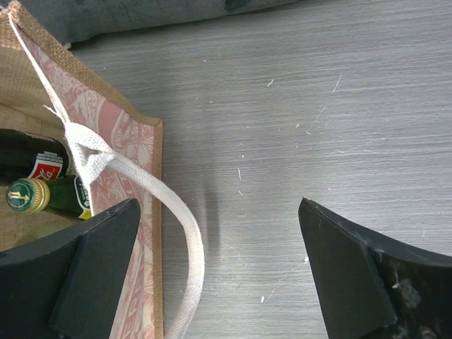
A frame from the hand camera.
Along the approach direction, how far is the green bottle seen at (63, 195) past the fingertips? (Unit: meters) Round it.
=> 0.06 m or so.
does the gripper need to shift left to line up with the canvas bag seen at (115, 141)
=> yep
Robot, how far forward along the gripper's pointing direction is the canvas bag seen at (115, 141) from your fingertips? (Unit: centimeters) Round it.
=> Roughly 13 cm ahead of the tips.
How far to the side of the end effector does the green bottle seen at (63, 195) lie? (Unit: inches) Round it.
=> Maybe 5 in to the left.
